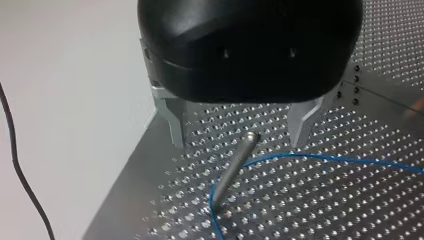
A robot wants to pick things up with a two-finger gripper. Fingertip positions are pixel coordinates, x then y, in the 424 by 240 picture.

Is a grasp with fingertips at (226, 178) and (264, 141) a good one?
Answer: Yes

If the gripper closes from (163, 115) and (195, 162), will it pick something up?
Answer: No

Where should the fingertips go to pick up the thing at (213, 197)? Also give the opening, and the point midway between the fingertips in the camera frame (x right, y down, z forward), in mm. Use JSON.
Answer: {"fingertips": [[225, 131], [260, 180]], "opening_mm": 51, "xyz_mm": [22, 21, 251]}

